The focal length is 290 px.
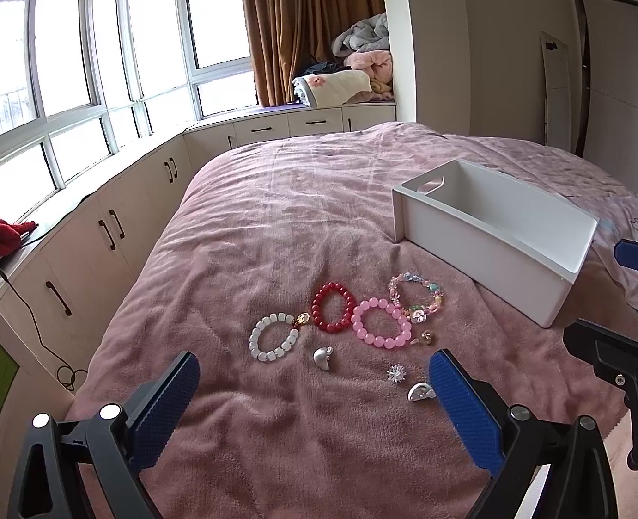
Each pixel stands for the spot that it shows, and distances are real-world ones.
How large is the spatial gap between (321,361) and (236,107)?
2458 millimetres

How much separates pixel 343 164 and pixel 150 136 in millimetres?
2127

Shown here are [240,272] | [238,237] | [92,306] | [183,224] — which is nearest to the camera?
[240,272]

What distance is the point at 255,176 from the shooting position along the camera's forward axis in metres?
0.714

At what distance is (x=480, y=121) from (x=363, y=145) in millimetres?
1312

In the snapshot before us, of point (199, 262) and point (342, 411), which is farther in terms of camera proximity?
point (199, 262)

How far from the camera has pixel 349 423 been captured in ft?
0.768

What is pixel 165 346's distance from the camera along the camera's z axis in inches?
12.09

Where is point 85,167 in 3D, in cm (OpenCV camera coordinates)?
(-155.9, -64.7, 135.7)

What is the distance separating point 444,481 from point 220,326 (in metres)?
0.306

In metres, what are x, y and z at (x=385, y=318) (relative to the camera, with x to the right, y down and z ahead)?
(0.081, 0.072, 0.335)

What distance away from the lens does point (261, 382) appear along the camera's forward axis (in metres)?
0.278

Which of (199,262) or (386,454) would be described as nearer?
(386,454)

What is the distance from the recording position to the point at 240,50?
6.037 feet

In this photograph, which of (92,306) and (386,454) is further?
(92,306)

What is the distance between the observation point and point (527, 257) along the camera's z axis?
25.8 centimetres

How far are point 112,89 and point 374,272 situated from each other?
2.523 metres

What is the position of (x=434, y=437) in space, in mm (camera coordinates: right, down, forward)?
(110, 164, 212)

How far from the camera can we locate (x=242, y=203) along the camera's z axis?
594 mm

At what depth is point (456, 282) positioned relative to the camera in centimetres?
36.3

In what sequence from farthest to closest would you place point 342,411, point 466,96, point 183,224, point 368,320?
point 466,96, point 183,224, point 368,320, point 342,411

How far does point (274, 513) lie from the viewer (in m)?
0.171

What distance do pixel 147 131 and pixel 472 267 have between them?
2741mm
